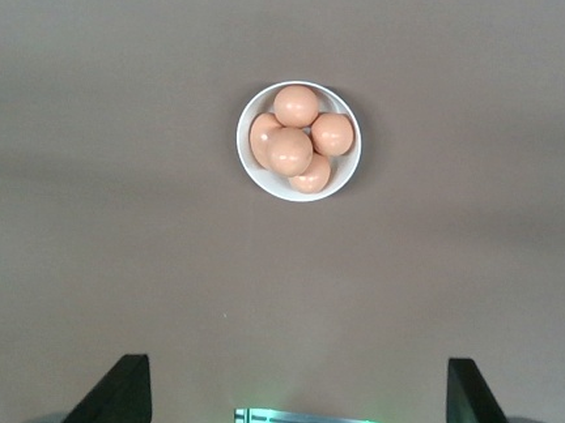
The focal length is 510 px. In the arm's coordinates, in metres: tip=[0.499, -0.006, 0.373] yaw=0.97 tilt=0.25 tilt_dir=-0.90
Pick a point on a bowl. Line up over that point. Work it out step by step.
Bowl: at (343, 166)
Spot straight below the gripper: (347, 125)
Error right in the picture ≈ -0.004 m
Error up in the picture ≈ -0.043 m
Picture right, in the arm's axes = (cos(yaw), sin(yaw)) = (cos(0.97), sin(0.97)) = (0.565, 0.825)
Picture up, in the arm's axes = (-sin(yaw), cos(yaw)) = (-0.825, 0.565)
Move = error right · picture right + error up · picture up = -0.004 · (0.565, 0.825) + (-0.043) · (-0.825, 0.565) = (0.033, -0.028) m
New position = tip + move = (0.499, -0.006) + (0.033, -0.028) = (0.532, -0.034) m
Length of the move = √(0.033² + (-0.028)²) = 0.043 m
Already lined up (within 0.02 m)? 0.043 ≥ 0.02, so no
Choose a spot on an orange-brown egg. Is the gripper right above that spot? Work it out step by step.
Orange-brown egg: at (311, 182)
Spot straight below the gripper: (347, 125)
Error right in the picture ≈ -0.034 m
Error up in the picture ≈ -0.053 m
Picture right, in the arm's axes = (cos(yaw), sin(yaw)) = (cos(0.97), sin(0.97)) = (0.565, 0.825)
Picture up, in the arm's axes = (-sin(yaw), cos(yaw)) = (-0.825, 0.565)
Move = error right · picture right + error up · picture up = -0.034 · (0.565, 0.825) + (-0.053) · (-0.825, 0.565) = (0.025, -0.058) m
New position = tip + move = (0.499, -0.006) + (0.025, -0.058) = (0.524, -0.064) m
Length of the move = √(0.025² + (-0.058)²) = 0.063 m
Lined up (within 0.02 m)? 0.063 ≥ 0.02, so no
